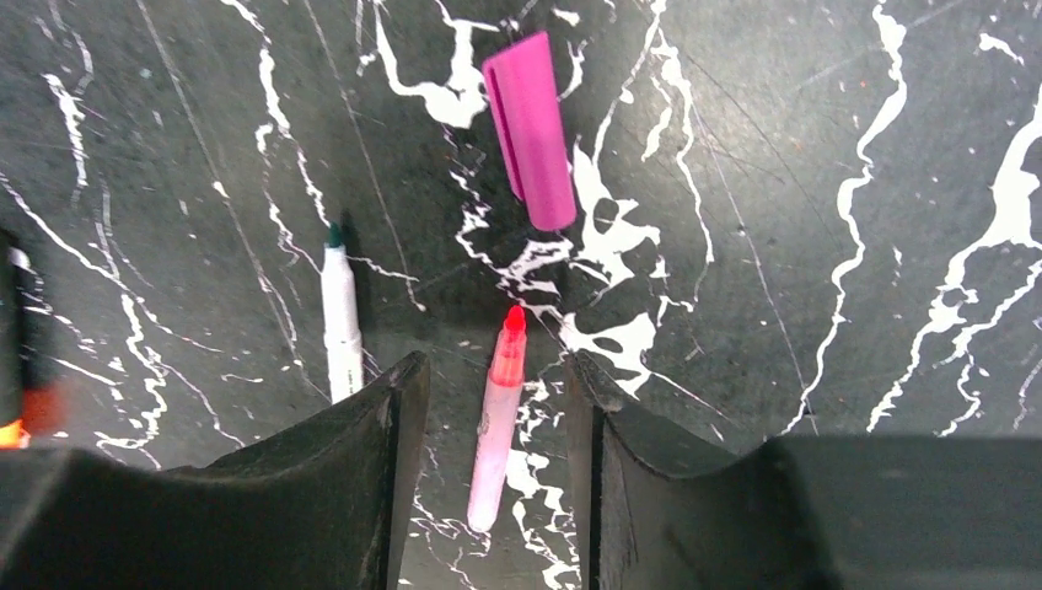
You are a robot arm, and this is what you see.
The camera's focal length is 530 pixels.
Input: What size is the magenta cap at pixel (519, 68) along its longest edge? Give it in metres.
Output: 0.040 m
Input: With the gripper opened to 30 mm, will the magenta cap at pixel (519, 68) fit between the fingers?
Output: yes
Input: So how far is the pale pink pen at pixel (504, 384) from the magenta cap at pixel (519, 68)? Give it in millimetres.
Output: 92 mm
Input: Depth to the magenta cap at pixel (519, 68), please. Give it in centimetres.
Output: 10.5 cm
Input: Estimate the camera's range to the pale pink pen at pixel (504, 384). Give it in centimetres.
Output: 16.3 cm
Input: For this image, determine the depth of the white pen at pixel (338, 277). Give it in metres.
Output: 0.141 m
